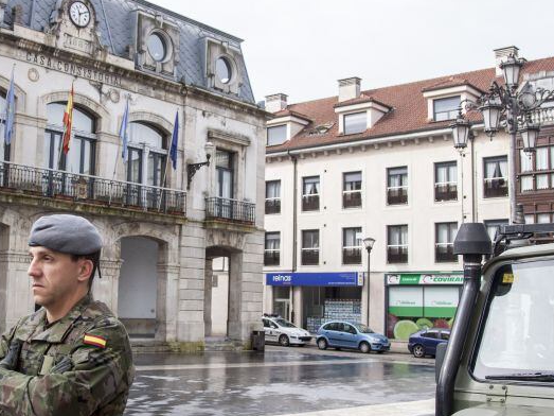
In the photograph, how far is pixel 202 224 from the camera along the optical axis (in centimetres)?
2868

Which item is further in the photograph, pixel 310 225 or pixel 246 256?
pixel 310 225

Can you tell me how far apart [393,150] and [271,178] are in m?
7.57

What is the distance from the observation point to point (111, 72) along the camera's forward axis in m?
25.8

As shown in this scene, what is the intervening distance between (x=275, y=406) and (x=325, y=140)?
30.4 metres

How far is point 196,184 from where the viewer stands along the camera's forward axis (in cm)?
2873

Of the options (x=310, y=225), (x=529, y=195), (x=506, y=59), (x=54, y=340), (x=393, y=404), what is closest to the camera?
(x=54, y=340)

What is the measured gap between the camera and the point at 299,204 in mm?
42824

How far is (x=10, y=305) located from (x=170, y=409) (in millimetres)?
12195

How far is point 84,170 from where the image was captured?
25173mm

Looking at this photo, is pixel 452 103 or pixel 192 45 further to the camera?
pixel 452 103

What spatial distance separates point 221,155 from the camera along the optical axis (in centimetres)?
3045

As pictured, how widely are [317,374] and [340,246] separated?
2132 centimetres

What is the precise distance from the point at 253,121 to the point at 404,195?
11.3 metres

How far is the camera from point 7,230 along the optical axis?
2211cm

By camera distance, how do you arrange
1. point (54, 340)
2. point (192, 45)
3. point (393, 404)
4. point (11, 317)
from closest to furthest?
point (54, 340) → point (393, 404) → point (11, 317) → point (192, 45)

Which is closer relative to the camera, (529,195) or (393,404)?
(393,404)

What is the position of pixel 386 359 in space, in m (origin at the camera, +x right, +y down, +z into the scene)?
(4.09, 5.77, 29.72)

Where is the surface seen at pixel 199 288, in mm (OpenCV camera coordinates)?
(-2911, 3002, 28232)

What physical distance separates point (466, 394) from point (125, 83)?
23931 mm

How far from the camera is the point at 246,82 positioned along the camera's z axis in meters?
31.8

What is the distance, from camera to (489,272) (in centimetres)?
409

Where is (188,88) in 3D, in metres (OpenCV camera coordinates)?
(-3.36, -4.50, 28.32)
